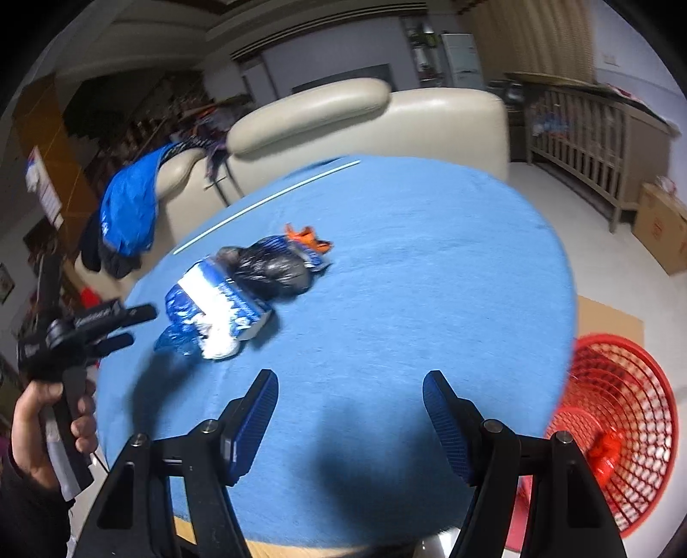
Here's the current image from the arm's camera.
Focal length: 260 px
[request] is pixel <540, 331> closer than 6 in to the camera
Return a boolean.
[reply] False
[request] Which object, pixel <450, 357> or pixel <254, 437>, has more distance to the camera?
[reply] Pixel <450, 357>
[request] the camera and pixel <391, 455> more than 2.6 in apart? Return a boolean.
[reply] True
[request] please estimate depth for pixel <359, 203>
[reply] 17.8 in
[request] Which sits closer to the camera, pixel <238, 231> or pixel <458, 391>, in this frame?
[reply] Pixel <458, 391>
[request] What is the Euclidean distance between pixel <359, 203> and pixel <540, 331>?
[reply] 14.4 in
